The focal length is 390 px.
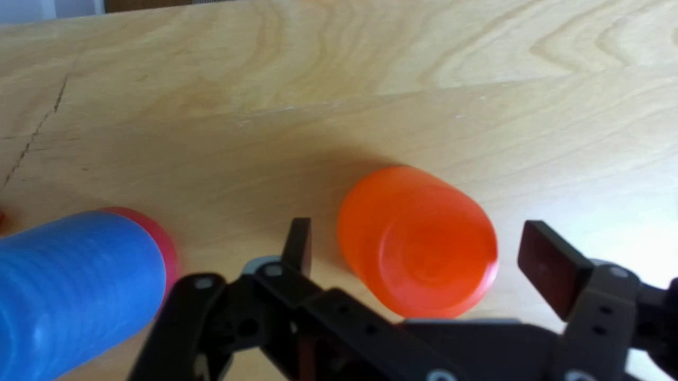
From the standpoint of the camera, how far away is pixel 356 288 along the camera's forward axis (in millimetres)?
240

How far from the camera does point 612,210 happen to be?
9.49 inches

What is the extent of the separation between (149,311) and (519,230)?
0.719 feet

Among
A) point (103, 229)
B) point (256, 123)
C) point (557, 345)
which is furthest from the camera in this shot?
point (256, 123)

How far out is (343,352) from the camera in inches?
3.23

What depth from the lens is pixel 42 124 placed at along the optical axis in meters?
0.230

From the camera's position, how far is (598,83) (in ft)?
0.776

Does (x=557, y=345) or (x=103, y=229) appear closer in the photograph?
(x=557, y=345)

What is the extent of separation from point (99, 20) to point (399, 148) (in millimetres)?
192

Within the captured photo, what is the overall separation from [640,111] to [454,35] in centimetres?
12.4

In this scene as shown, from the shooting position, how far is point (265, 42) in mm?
231

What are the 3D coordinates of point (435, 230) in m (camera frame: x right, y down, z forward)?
(0.037, 0.015, 0.153)

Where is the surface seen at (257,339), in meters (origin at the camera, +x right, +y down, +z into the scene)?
(-0.025, 0.044, 0.116)

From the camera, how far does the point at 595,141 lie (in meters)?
0.238

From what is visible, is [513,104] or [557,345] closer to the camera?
[557,345]

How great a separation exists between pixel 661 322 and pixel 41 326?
20.3 cm

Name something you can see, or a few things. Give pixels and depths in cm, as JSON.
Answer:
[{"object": "blue cup", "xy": [79, 288], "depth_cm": 16.0}, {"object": "orange cup", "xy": [418, 248], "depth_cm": 15.3}]

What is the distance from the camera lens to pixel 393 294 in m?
0.154
